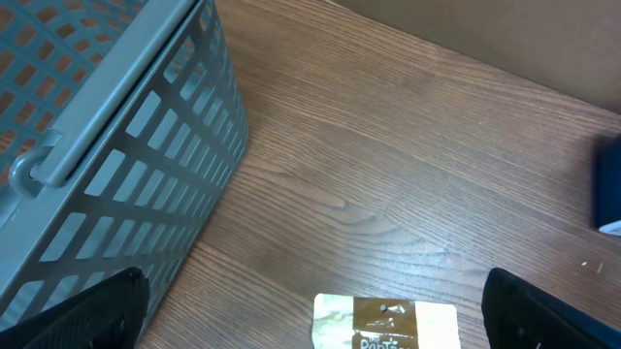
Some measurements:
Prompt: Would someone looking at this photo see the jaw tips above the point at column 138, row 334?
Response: yes

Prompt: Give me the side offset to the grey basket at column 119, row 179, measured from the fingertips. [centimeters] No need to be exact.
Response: 10 left

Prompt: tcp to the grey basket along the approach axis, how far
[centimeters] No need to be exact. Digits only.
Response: 8

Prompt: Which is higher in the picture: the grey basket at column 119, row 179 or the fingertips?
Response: the grey basket at column 119, row 179

